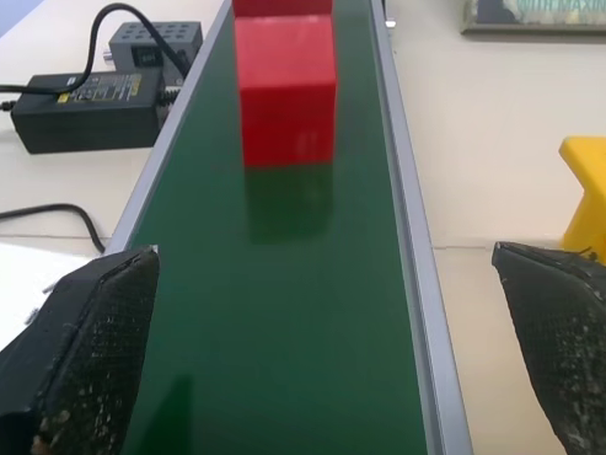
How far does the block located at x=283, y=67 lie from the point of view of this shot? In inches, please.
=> 6.1 inches
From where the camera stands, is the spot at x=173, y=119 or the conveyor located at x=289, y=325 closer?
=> the conveyor located at x=289, y=325
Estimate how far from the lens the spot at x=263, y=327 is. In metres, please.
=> 0.120 metres
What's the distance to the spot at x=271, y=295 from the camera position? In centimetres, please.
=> 12.8 centimetres
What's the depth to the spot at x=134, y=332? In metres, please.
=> 0.084 metres
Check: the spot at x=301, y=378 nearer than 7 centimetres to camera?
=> no
